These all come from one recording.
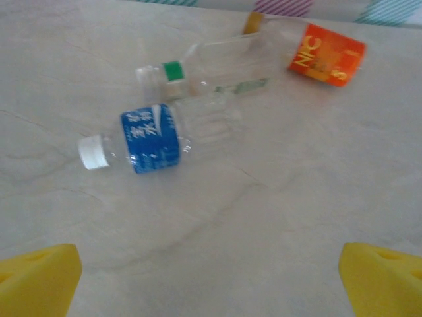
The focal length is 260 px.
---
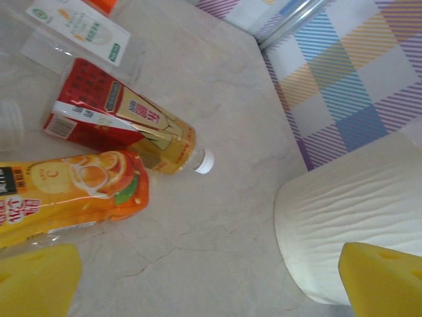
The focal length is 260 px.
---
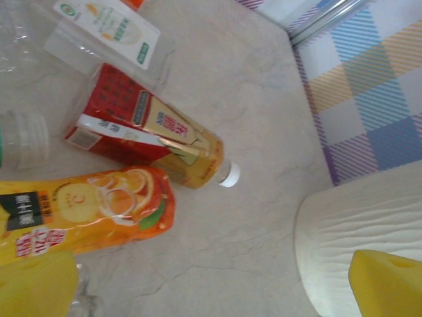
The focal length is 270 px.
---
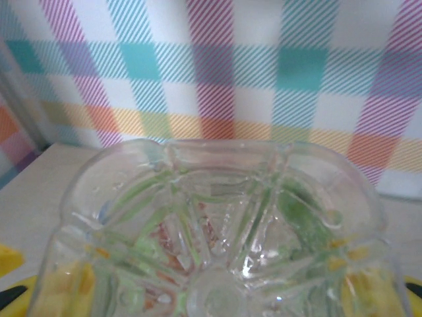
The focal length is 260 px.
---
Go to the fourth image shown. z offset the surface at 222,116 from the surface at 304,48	15.3 centimetres.
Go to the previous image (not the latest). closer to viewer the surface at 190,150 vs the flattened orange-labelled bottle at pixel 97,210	The flattened orange-labelled bottle at pixel 97,210.
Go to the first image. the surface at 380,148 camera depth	33.9 centimetres.
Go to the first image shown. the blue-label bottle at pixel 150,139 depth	23.1 centimetres.
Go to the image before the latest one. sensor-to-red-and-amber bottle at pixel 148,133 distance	22.7 centimetres.
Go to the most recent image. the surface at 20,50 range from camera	67.6 centimetres.
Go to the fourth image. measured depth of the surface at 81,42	60.5 centimetres.
